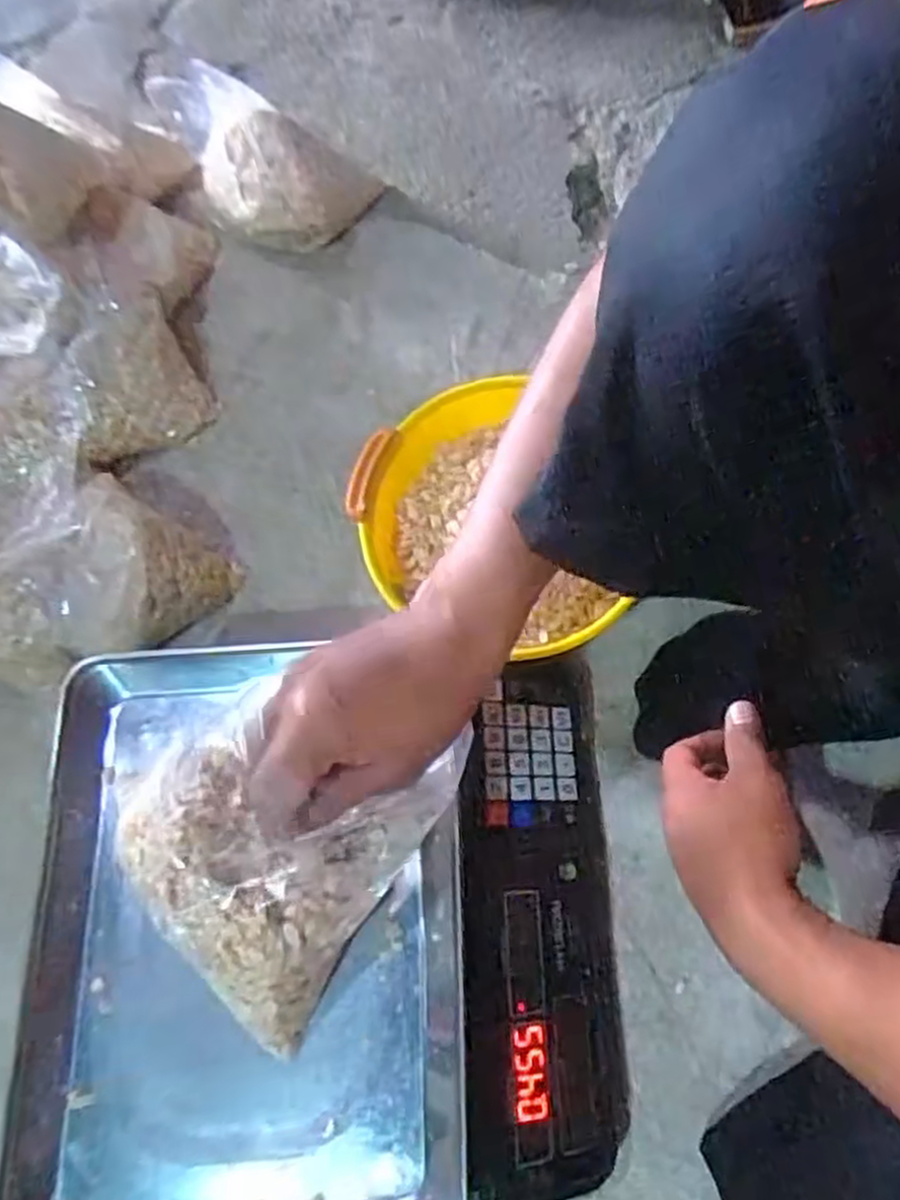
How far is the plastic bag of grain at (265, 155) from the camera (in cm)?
68.4
